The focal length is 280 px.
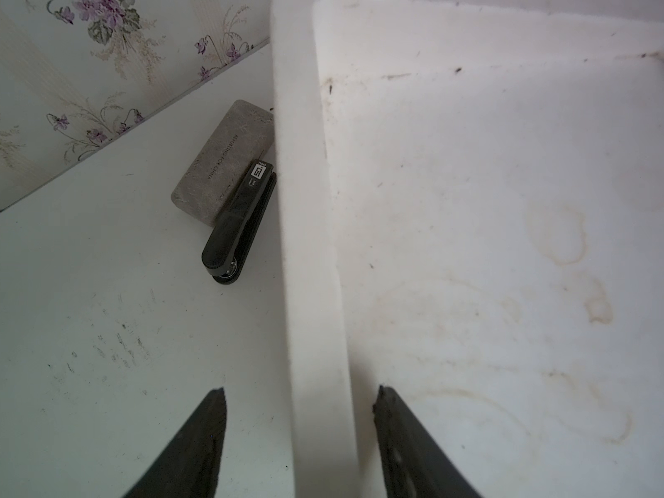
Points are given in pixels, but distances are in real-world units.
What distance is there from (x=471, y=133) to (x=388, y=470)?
12.6cm

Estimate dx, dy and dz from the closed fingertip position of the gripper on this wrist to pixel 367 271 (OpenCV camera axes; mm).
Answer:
(24, -42, 14)

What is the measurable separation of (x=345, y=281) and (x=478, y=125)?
0.090m

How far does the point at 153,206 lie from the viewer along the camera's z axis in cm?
35.4

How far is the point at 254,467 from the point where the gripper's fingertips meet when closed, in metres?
0.277

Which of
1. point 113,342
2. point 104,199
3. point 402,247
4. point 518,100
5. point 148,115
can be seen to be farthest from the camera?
point 148,115

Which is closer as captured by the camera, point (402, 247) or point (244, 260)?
point (402, 247)

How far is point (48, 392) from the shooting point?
11.54 inches

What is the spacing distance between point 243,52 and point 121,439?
1.754ft

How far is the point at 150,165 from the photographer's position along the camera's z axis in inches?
14.44

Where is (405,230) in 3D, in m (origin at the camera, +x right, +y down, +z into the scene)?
(0.029, -0.007, 0.115)

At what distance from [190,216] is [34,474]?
0.317m

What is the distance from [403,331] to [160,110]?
48.0cm

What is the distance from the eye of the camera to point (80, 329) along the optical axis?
31.1 cm

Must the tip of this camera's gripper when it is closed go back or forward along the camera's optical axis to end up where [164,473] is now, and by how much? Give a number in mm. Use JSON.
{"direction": "back", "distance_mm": 37}

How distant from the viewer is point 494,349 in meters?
0.110

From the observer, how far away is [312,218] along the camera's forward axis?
86 millimetres

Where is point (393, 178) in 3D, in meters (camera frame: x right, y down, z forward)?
(0.025, -0.028, 0.120)

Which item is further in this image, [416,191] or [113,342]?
[113,342]

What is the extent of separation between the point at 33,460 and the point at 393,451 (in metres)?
0.433

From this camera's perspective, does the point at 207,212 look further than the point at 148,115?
No

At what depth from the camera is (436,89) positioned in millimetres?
133

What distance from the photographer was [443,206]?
120 mm

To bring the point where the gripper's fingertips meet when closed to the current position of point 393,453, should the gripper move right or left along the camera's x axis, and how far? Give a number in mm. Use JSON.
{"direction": "right", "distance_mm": 28}

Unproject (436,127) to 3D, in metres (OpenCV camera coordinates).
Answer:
(0.045, -0.050, 0.128)

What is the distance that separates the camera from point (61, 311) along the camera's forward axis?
0.314 meters

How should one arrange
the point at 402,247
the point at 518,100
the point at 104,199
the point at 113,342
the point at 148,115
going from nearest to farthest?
the point at 402,247, the point at 518,100, the point at 113,342, the point at 104,199, the point at 148,115
